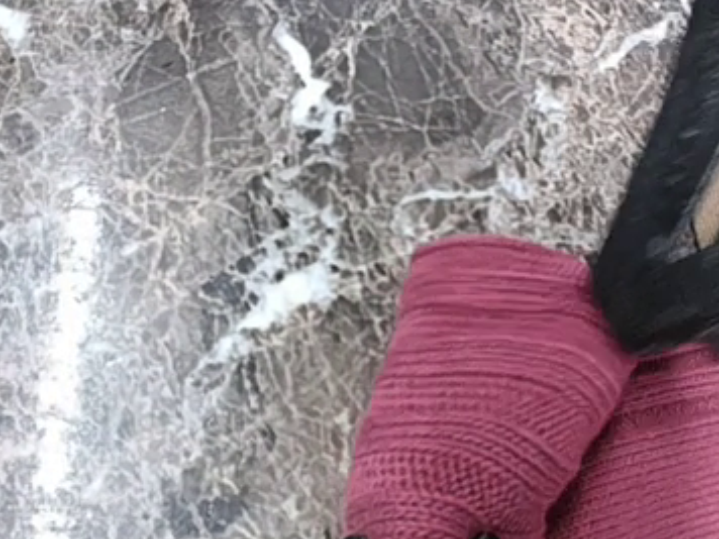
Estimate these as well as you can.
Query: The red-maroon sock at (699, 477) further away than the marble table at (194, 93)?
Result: No
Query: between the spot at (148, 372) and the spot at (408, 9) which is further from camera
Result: spot at (408, 9)
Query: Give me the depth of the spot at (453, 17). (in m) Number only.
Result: 0.156
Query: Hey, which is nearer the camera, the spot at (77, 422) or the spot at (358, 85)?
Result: spot at (77, 422)
